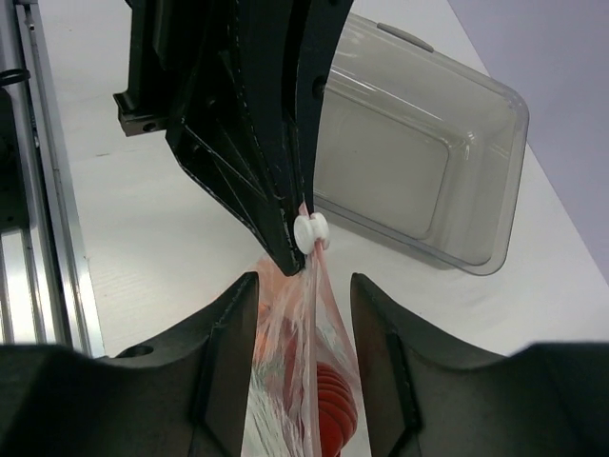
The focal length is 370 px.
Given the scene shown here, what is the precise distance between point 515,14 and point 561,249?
0.389 meters

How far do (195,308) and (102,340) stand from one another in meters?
0.106

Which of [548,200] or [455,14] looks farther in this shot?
[455,14]

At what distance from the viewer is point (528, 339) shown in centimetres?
52.0

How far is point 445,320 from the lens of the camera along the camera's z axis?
0.505 metres

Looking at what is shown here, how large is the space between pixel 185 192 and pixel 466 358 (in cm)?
47.1

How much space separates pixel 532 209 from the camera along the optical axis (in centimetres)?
59.9

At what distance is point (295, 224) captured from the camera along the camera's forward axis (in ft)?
0.518

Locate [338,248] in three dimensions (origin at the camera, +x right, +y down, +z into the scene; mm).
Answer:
(41, 22, 507)

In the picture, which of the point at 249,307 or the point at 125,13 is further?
the point at 125,13

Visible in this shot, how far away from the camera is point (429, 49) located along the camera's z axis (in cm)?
53.9

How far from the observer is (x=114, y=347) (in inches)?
16.41

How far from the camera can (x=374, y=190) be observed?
54.9 cm

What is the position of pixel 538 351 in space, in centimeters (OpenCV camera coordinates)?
(2.2, 1.1, 3.5)

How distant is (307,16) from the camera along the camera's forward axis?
0.400ft

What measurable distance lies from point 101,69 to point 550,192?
72.6 cm

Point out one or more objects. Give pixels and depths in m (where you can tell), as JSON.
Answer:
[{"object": "tray", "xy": [428, 152], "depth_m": 0.593}, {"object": "lobster", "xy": [333, 405]}, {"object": "pinkish zipper", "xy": [310, 333]}]

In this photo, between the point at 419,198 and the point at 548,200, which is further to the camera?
the point at 548,200
